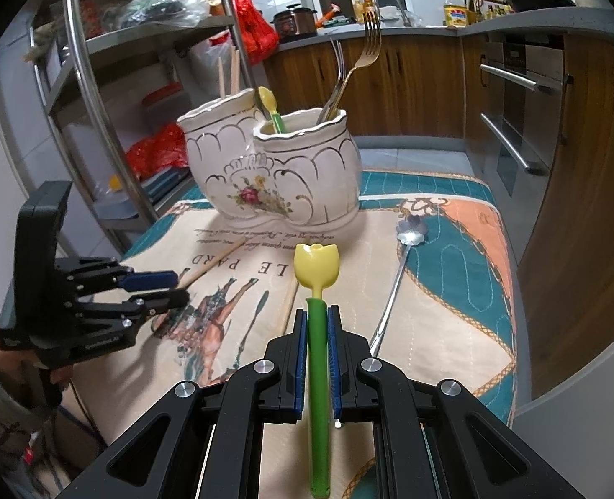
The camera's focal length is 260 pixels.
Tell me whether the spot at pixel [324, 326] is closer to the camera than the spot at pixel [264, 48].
yes
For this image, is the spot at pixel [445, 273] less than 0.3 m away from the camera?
yes
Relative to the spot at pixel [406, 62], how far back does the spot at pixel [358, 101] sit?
~0.272 m
